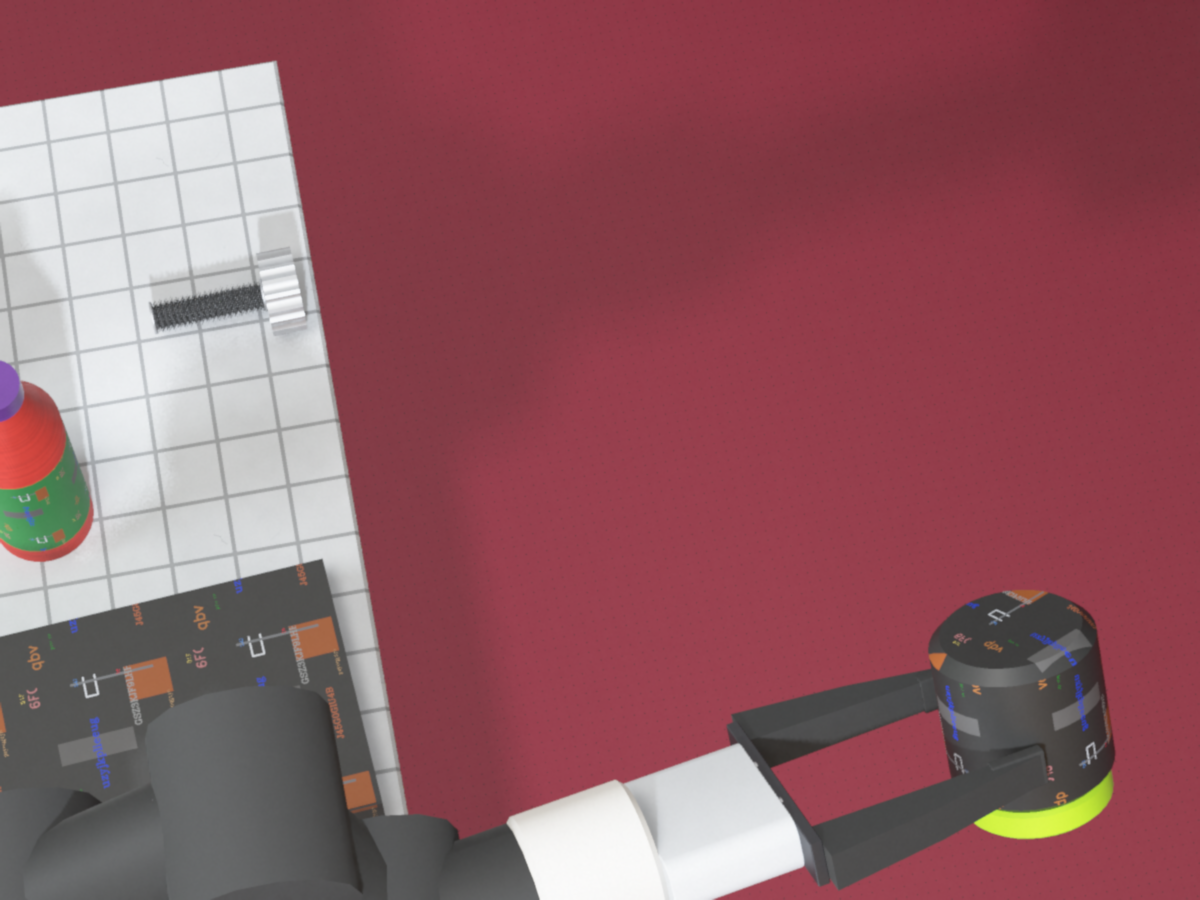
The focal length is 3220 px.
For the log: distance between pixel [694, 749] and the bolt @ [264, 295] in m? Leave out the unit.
0.82
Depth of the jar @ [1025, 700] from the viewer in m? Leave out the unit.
1.48
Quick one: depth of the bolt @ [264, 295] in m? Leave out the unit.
1.82
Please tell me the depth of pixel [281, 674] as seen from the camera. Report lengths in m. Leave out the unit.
1.73
